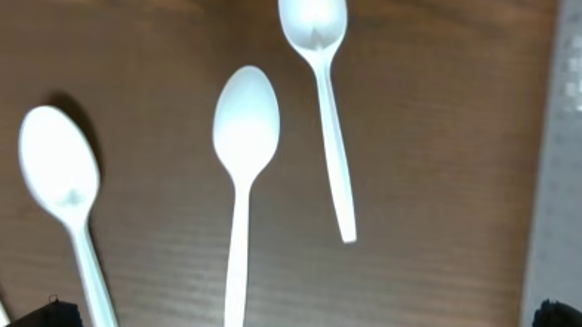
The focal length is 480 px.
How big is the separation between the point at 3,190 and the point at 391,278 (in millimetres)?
231

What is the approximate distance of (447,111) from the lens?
0.28 metres

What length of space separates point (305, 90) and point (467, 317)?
6.60 inches

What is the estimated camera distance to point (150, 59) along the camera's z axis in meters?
0.28

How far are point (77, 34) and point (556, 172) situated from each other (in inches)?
11.02

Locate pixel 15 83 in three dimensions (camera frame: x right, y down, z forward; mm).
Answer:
(-156, -45, 273)

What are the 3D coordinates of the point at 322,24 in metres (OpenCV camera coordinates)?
(0.017, -0.077, 0.266)

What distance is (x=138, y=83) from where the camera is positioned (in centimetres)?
27.5

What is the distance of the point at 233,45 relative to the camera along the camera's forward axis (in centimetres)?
27.5

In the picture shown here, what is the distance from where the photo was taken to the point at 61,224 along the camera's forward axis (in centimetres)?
27.9

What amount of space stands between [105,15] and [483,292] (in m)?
0.27

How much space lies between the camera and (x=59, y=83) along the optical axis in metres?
0.27

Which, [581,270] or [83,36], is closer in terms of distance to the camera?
[581,270]

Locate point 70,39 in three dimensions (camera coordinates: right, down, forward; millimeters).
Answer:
(-124, -70, 273)

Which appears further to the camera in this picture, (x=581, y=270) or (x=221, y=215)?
(x=221, y=215)

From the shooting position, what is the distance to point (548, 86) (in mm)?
282

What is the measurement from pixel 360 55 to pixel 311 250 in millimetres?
118

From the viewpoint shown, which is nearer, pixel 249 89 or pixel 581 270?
pixel 581 270

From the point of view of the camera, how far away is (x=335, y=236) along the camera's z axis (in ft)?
0.93

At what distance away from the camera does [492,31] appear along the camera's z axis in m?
0.28

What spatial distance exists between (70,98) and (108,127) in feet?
0.09
